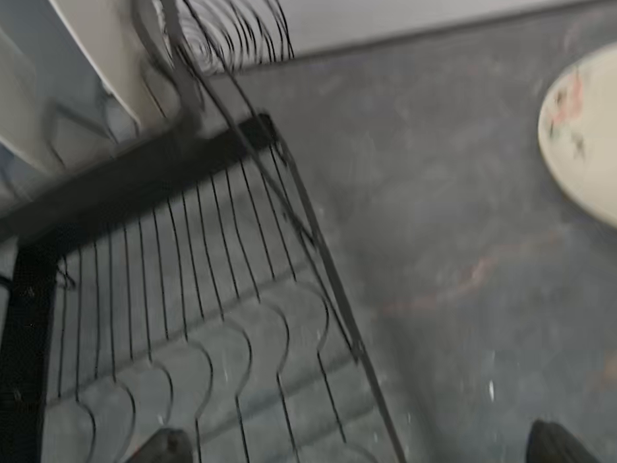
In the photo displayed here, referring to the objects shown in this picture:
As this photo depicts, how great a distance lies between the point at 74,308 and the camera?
1.628 ft

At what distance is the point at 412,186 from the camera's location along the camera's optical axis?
0.416 meters

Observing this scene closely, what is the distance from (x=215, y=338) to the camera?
41.4 cm

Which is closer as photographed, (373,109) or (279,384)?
(279,384)

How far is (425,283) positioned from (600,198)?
6.07 inches

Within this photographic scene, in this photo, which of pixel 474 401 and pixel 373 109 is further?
pixel 373 109

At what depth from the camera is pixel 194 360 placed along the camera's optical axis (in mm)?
410

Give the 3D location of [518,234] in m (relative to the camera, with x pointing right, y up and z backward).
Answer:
(0.177, -0.002, -0.355)

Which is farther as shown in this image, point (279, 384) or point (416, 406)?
point (279, 384)

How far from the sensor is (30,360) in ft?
1.463

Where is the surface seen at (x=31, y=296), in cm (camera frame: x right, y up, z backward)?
(-26.5, -5.6, -47.2)

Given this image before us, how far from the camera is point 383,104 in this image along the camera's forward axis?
0.480 meters

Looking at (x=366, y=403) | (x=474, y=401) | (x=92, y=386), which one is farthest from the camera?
(x=92, y=386)

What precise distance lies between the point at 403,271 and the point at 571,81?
232 mm

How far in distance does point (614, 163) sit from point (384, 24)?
330mm

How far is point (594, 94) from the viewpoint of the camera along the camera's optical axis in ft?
1.228

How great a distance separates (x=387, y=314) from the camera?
0.366 metres

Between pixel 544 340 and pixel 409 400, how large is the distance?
107mm

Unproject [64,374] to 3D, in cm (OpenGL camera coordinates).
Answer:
(-22.6, -12.4, -46.0)

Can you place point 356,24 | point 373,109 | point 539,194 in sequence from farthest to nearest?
point 356,24 → point 373,109 → point 539,194

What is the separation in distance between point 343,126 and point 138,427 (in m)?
0.327

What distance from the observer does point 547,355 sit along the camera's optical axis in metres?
0.307

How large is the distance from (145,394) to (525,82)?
0.453 meters
